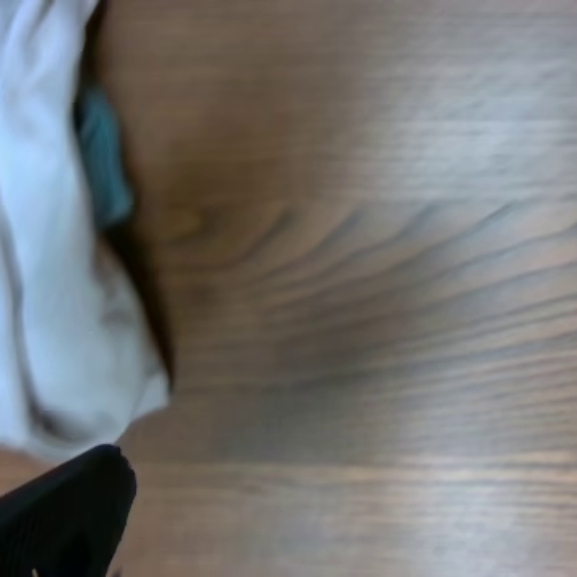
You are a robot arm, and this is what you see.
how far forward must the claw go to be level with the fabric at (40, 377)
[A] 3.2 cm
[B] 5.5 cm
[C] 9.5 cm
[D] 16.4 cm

[C]

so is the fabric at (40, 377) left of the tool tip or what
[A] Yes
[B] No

[A]

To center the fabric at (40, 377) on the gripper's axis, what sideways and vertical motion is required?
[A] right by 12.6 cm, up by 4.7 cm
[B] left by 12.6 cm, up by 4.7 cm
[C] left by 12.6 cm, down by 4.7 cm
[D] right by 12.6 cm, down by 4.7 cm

[C]

